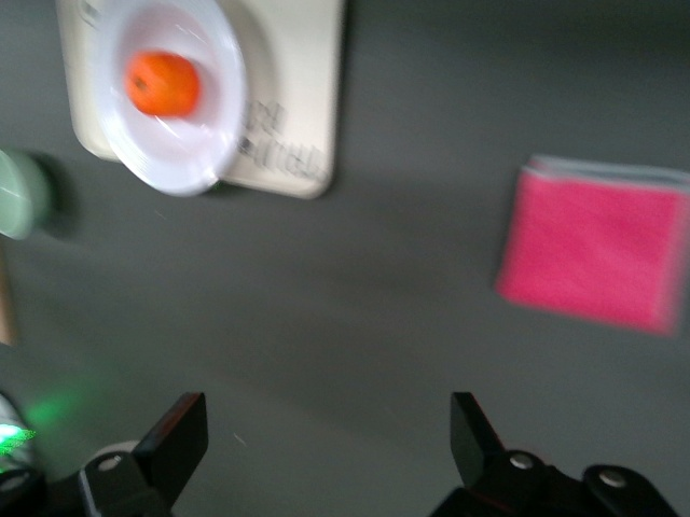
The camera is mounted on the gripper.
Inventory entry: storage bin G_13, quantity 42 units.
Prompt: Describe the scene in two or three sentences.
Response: A dark grey surface holds a pale dish with an orange fruit, resting on a cream tray with lettering, and a bright pink folded cloth to the right. A light green cup-like object is partly visible at the left edge. Black gripper fingers show at the bottom, and the image is a bit blurry.

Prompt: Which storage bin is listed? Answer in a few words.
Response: Bin G_13

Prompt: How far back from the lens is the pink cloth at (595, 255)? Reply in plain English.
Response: Its depth is about 0.323 m.

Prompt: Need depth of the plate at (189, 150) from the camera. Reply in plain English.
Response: Maybe 0.480 m.

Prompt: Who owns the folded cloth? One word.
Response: Unknown

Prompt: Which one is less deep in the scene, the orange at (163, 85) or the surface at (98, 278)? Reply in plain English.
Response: That would be the orange at (163, 85).

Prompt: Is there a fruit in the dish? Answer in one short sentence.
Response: Yes, there is an orange fruit in the dish.

